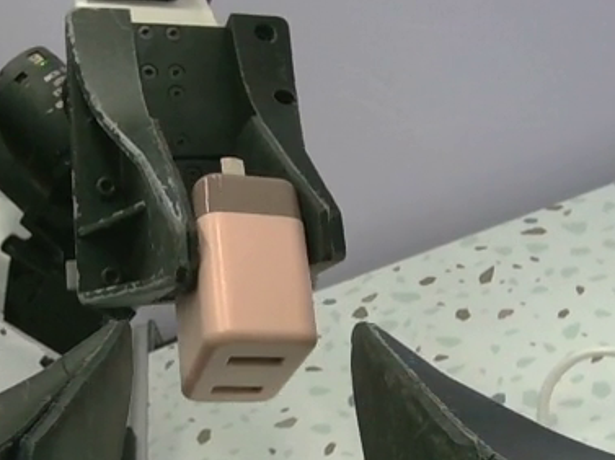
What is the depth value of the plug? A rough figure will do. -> The plug is at a depth of 14 cm.
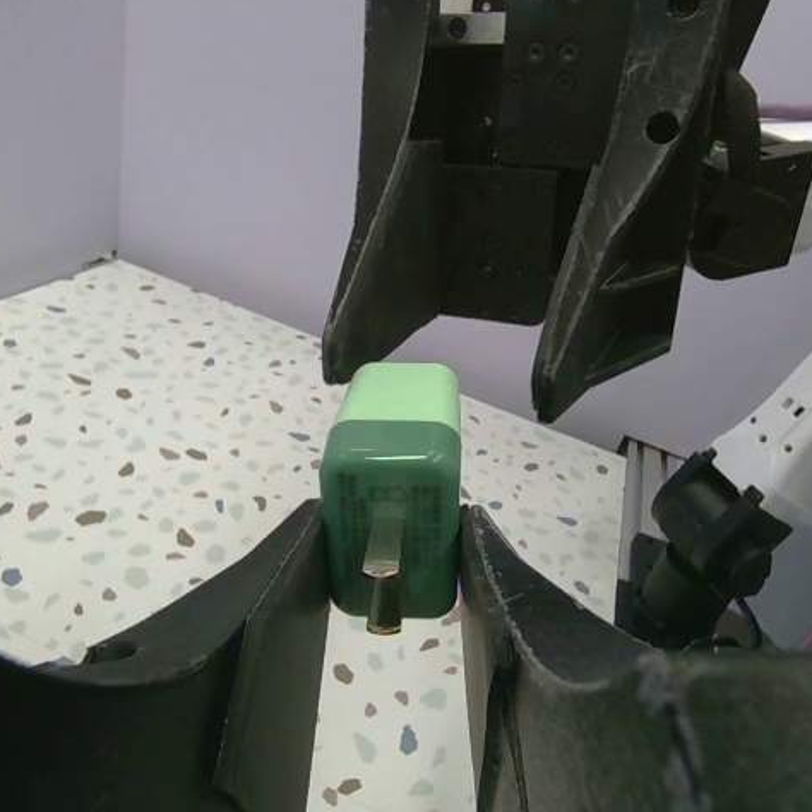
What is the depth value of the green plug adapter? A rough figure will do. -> The green plug adapter is at a depth of 12 cm.
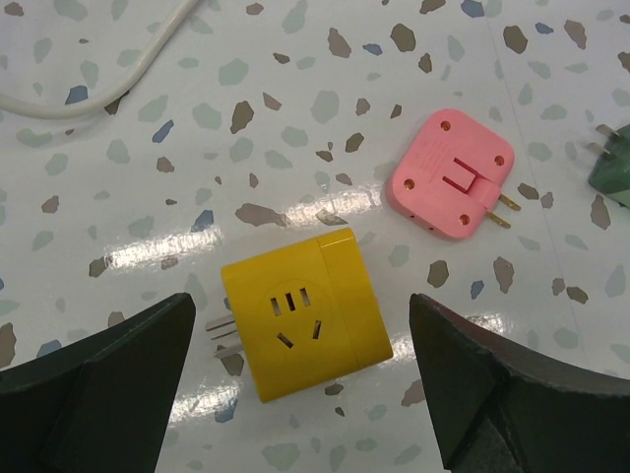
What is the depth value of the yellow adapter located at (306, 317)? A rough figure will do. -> The yellow adapter located at (306, 317) is at a depth of 16 cm.
